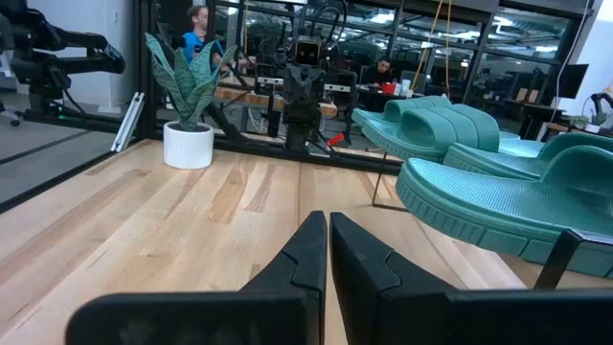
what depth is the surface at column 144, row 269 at 337 mm.
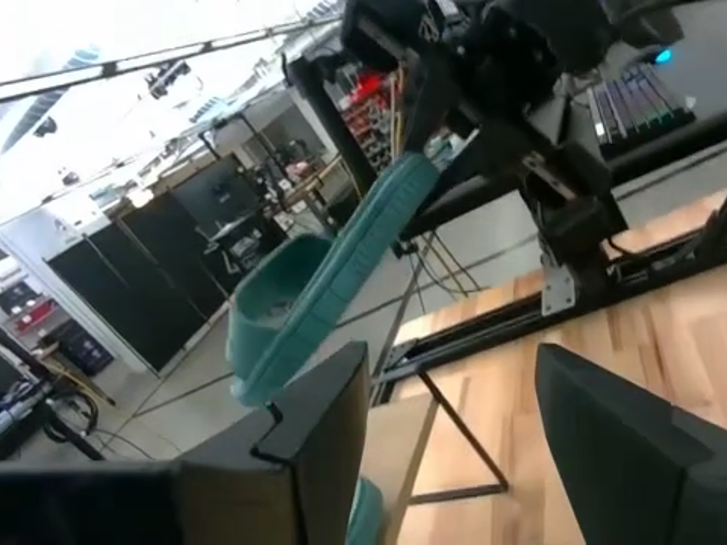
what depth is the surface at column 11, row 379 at 2844 mm.
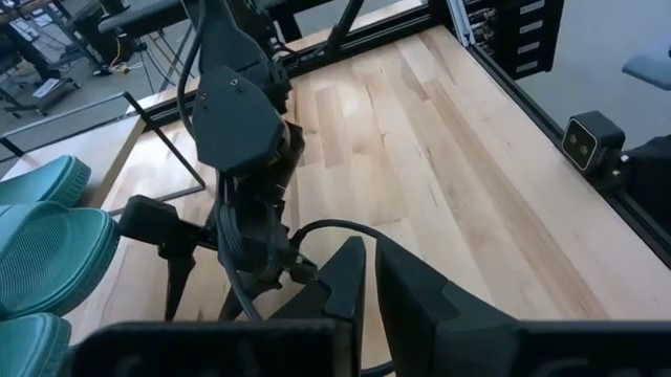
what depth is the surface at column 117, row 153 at 379 mm.
